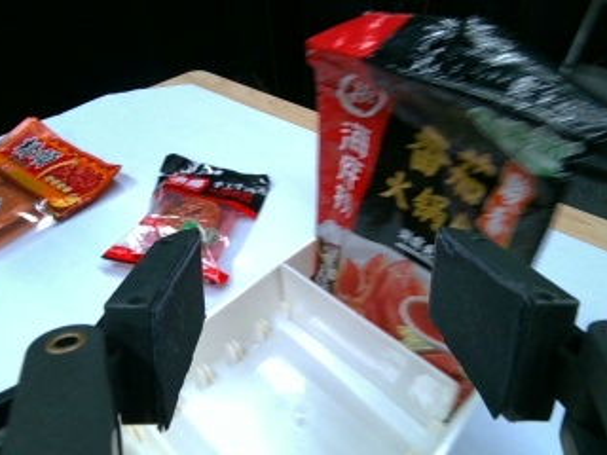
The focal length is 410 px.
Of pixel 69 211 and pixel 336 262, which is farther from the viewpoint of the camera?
pixel 69 211

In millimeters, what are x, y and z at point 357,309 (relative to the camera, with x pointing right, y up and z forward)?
(33, -51, 257)

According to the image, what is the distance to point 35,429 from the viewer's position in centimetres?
4.7

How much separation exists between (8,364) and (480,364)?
1.047 feet

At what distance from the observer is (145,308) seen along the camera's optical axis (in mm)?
66

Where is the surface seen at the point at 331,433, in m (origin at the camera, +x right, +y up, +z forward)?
(0.016, -0.123, 0.246)

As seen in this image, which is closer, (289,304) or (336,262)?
(336,262)

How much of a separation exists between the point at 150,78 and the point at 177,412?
1407 millimetres

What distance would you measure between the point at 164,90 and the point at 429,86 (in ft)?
1.816

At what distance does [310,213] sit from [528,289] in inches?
13.18

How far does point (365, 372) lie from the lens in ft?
0.878

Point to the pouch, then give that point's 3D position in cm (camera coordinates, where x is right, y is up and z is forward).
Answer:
(439,162), at (6.1, 3.0, 19.1)

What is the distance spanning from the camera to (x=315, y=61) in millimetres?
217

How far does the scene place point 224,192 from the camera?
412 millimetres

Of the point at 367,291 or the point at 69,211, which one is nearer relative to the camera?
the point at 367,291

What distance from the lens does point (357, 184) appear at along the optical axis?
23.7 centimetres

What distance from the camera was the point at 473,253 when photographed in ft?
0.284

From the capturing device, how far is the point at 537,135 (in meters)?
0.130
